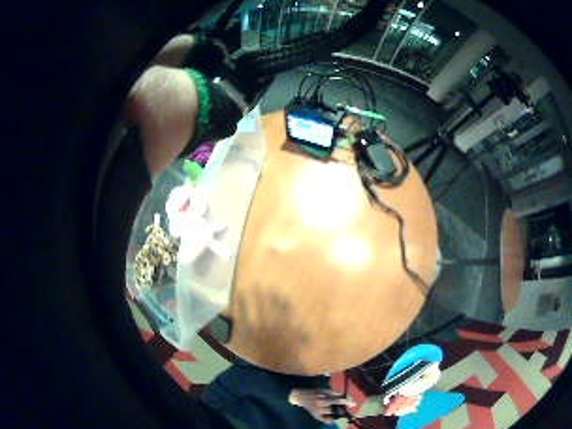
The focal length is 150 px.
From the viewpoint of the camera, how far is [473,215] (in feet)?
2.76

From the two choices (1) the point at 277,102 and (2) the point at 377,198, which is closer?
(2) the point at 377,198

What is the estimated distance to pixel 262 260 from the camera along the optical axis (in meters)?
0.33

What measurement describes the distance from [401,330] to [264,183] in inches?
19.80

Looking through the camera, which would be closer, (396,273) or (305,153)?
(396,273)

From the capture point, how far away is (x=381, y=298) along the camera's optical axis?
26.3cm

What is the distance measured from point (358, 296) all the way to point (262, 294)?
0.687ft

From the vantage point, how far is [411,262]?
26.7cm

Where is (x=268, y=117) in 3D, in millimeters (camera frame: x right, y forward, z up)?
(-81, 451, 312)

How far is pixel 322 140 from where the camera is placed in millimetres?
318

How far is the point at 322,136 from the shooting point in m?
0.31

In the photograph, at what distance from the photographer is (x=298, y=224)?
339 millimetres

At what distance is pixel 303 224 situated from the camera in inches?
13.26

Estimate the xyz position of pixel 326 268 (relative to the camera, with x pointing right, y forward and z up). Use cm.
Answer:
(8.0, 30.5, -11.4)

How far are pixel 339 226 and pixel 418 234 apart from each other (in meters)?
0.21

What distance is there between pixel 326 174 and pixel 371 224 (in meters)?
0.16

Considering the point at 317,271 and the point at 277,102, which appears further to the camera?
the point at 277,102

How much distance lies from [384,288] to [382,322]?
8.9 centimetres

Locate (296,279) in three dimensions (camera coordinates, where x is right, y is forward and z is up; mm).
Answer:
(16, 310, -136)

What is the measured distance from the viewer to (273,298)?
309mm

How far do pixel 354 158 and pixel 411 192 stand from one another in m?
0.18
